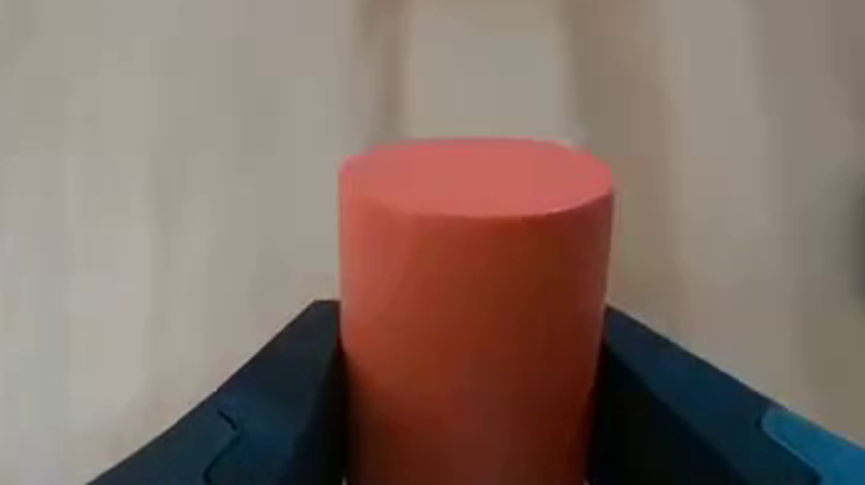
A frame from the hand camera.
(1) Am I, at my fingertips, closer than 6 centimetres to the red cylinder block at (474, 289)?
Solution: yes
